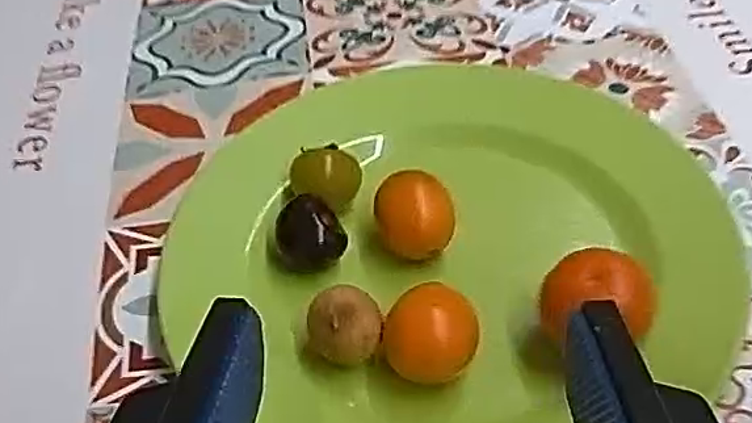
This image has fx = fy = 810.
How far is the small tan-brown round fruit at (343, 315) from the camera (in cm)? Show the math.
Actual span ~ 2.8 cm
Endpoints: (341, 367), (345, 285)
Apparent span = sqrt((345 - 341)**2 + (367 - 285)**2) = 82 px
Depth = focal length * actual span / apparent span = 810 * 2.8 / 82 = 27.7 cm
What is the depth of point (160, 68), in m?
0.426
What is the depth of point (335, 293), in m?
0.269
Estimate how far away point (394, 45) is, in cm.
43.2
